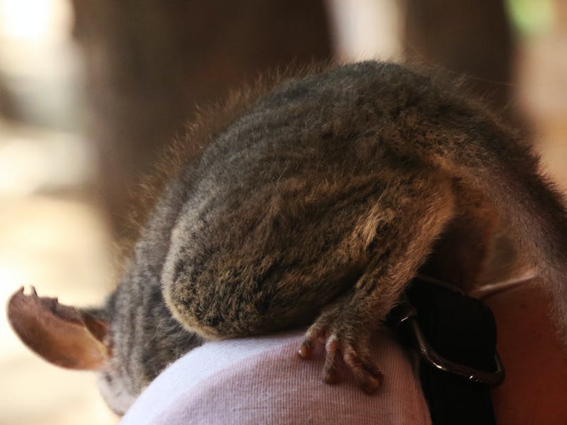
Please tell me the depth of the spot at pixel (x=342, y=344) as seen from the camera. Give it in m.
0.420
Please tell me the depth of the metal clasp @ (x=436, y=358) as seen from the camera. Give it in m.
0.412
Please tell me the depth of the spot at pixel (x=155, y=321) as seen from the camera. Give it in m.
0.504
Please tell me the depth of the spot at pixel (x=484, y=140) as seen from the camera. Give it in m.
0.460
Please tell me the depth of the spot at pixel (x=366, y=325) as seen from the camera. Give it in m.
0.443
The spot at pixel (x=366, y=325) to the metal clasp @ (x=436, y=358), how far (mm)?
39
